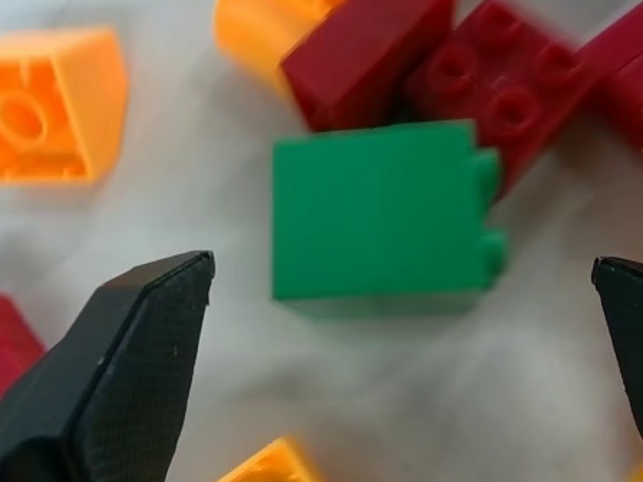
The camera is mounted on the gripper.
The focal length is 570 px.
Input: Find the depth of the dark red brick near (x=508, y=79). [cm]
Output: 11.6
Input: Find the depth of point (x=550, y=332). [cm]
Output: 11.7
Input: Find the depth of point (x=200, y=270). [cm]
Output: 9.6
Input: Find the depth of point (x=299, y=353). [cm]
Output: 12.8
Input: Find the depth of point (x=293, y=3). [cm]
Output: 13.0
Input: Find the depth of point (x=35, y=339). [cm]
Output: 14.4
